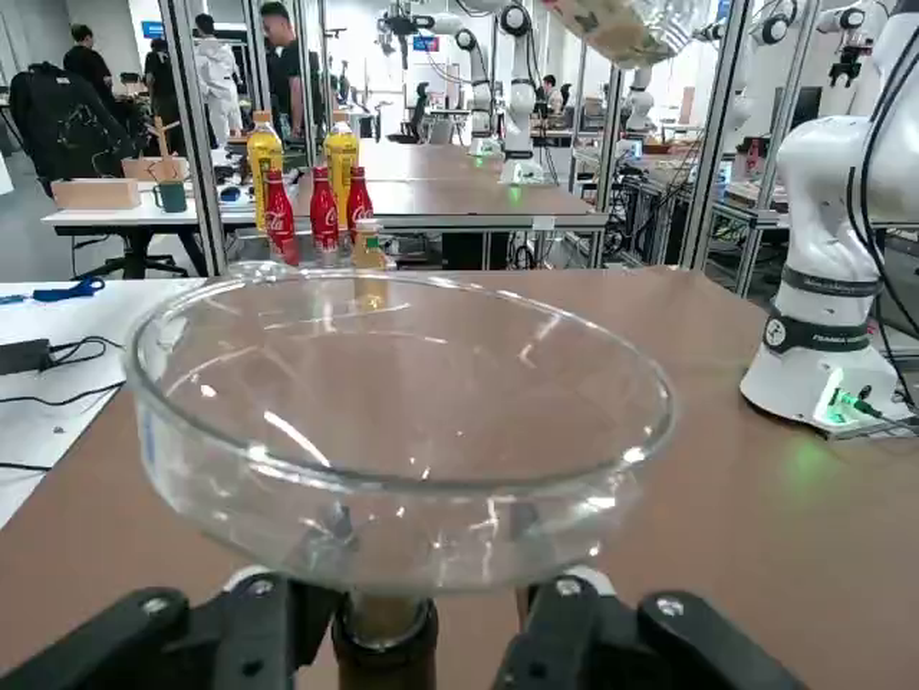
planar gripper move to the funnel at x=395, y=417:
left 1.6 centimetres, up 2.3 centimetres
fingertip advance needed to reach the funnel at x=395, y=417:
4.3 centimetres
